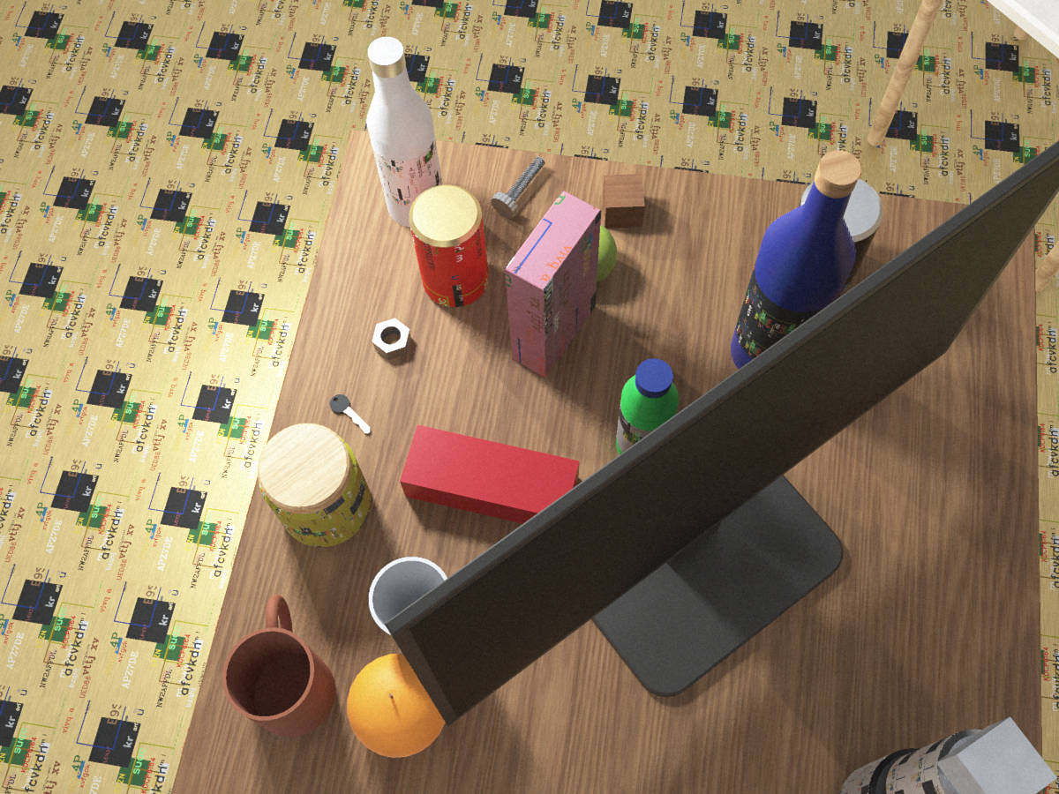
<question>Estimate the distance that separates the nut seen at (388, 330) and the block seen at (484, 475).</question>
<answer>19.2 centimeters</answer>
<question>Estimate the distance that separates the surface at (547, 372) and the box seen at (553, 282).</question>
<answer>15.6 centimeters</answer>
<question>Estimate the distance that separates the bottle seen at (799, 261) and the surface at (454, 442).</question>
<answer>34.1 centimeters</answer>
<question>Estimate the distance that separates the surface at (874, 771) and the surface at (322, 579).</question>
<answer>48.8 centimeters</answer>
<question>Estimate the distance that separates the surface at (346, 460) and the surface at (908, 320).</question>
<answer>45.9 centimeters</answer>
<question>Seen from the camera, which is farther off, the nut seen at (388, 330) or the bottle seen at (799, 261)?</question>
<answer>The nut</answer>
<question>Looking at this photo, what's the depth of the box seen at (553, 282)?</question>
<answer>96.2 centimeters</answer>
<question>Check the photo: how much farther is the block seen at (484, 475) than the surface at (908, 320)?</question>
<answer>23.2 centimeters</answer>
